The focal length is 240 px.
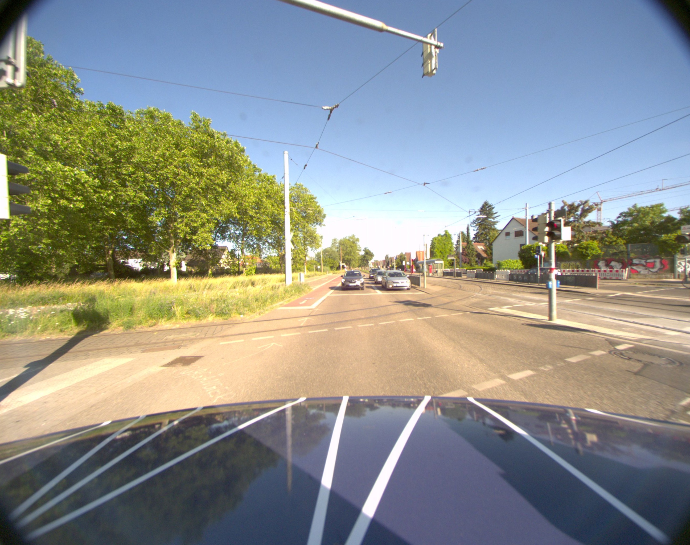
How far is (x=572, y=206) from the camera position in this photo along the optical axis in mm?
31442

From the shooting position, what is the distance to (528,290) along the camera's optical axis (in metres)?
16.1

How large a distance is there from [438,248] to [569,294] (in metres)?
62.3

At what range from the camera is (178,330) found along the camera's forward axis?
289 inches

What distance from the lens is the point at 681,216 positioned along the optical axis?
43.9m

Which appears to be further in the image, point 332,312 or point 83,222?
point 83,222

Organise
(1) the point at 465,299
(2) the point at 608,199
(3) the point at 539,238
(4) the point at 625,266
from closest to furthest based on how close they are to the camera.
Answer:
(3) the point at 539,238 → (1) the point at 465,299 → (4) the point at 625,266 → (2) the point at 608,199

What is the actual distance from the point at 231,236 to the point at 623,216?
76147 mm

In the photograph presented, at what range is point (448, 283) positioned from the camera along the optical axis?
952 inches

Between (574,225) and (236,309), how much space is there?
140ft

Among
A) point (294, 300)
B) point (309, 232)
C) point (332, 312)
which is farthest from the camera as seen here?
point (309, 232)

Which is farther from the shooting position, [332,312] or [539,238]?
[332,312]

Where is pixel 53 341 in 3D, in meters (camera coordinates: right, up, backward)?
(-7.78, -1.75, -6.44)

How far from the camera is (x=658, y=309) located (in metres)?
8.75

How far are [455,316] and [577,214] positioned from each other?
36.9 meters

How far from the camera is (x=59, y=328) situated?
6.95 meters

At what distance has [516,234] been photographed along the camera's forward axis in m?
49.5

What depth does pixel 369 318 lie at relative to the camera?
830cm

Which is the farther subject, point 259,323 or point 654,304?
point 654,304

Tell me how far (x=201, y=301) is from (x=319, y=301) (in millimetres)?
5890

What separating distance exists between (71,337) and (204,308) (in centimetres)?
319

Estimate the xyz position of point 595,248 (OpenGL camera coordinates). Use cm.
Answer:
(2727, 296, -2648)

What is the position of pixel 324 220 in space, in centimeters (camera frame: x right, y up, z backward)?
(-396, 1005, -4446)
